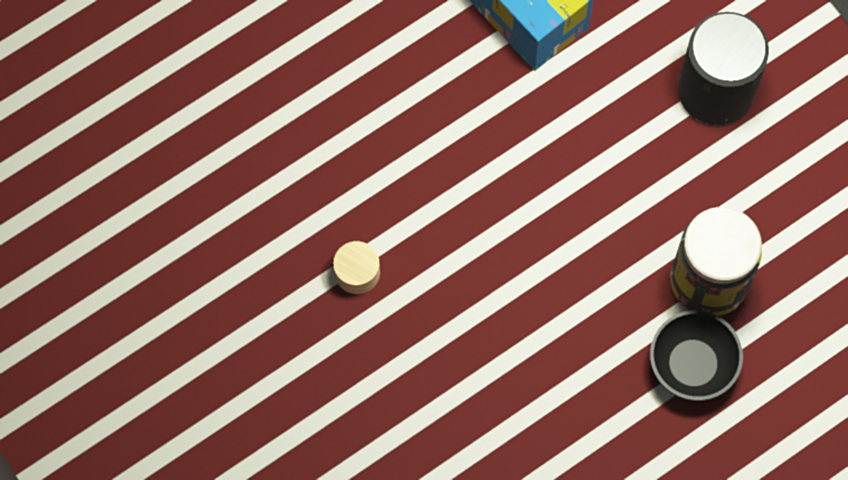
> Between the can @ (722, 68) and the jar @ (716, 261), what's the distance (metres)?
Around 0.19 m, point to point.
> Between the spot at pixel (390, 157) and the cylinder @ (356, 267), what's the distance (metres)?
Around 0.13 m, point to point.
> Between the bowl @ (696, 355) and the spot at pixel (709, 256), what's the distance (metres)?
Around 0.13 m, point to point.
